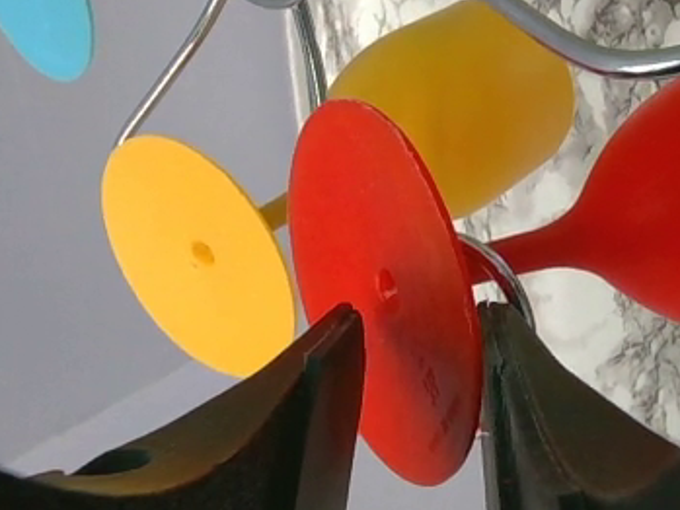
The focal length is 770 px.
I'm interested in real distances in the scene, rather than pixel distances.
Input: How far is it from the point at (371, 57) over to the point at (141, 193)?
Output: 10.2 centimeters
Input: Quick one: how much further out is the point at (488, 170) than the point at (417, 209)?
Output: 15.6 centimeters
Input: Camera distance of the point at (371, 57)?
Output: 27.9 centimeters
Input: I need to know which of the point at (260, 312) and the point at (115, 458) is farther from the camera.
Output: The point at (260, 312)
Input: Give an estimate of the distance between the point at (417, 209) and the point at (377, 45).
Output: 16.9 centimeters
